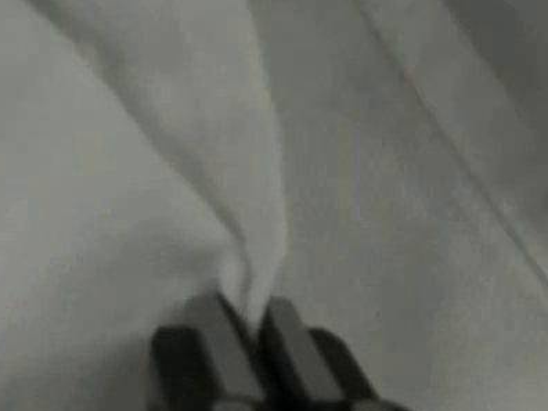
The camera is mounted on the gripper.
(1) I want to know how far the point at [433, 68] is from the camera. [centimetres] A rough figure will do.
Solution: It's roughly 18 centimetres from the lens.
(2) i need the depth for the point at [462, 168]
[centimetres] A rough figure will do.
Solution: The point at [462, 168] sits about 18 centimetres away.
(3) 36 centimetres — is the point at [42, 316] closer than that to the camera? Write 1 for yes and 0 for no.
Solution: 1
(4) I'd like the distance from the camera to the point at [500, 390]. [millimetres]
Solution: Maybe 185 millimetres.
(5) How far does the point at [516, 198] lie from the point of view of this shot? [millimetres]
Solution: Roughly 182 millimetres from the viewpoint.
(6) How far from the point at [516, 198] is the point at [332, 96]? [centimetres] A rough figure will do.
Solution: Close to 4 centimetres.
